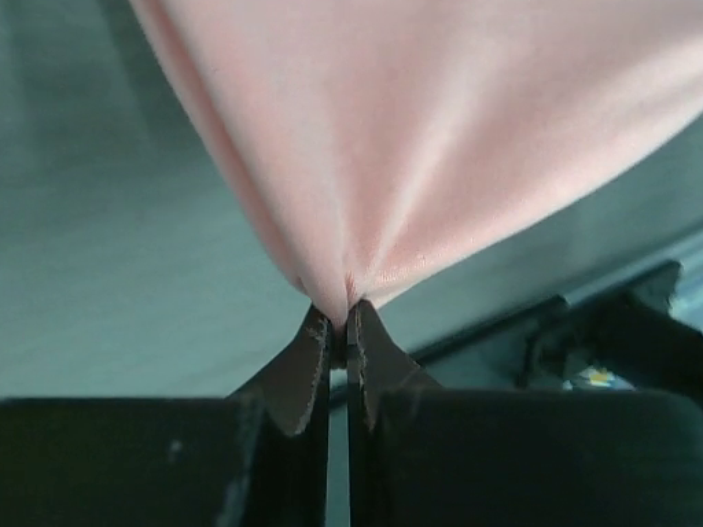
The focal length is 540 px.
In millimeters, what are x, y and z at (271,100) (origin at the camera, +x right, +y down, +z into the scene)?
(-22, -44, 143)

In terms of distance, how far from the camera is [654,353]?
0.387 metres

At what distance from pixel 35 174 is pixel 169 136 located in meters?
0.045

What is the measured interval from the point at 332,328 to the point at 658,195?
1.271ft

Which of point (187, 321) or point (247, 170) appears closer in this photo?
point (247, 170)

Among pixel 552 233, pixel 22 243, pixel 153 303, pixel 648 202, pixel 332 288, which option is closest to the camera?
pixel 332 288

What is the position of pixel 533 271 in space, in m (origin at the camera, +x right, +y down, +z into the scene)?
(0.122, 0.005, 0.359)

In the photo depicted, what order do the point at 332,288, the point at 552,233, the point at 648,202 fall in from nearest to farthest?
the point at 332,288, the point at 552,233, the point at 648,202

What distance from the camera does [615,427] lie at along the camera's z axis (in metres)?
0.033

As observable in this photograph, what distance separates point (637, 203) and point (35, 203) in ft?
1.304

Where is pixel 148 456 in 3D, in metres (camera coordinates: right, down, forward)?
(-0.012, 0.011, 0.032)

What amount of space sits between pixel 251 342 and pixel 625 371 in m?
0.299

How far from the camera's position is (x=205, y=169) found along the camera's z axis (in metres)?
0.205

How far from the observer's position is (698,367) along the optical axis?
1.169ft

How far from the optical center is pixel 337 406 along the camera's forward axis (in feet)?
0.969

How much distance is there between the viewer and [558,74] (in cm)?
17.4

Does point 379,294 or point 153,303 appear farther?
point 153,303

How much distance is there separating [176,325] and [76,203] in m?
0.065

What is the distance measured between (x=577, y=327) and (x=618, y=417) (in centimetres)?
40.7

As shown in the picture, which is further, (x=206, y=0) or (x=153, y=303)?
(x=153, y=303)

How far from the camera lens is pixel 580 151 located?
0.555 ft

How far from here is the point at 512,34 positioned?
0.578 ft

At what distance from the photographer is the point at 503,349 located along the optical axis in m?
0.372
